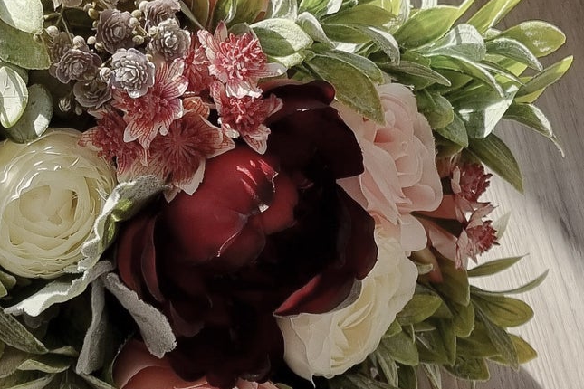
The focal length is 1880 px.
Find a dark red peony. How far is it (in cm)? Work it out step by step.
Pixel: (253, 242)
Edges: (170, 363), (342, 121)
Size in pixels = √((342 - 170)² + (363 - 121)²) = 297 px
Real size ≈ 11.6 cm
Distance from the camera = focal length × real size / size in pixels = 1880 × 11.6 / 297 = 73.4 cm
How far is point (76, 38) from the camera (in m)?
0.756
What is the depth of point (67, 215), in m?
0.741
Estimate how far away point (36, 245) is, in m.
0.738
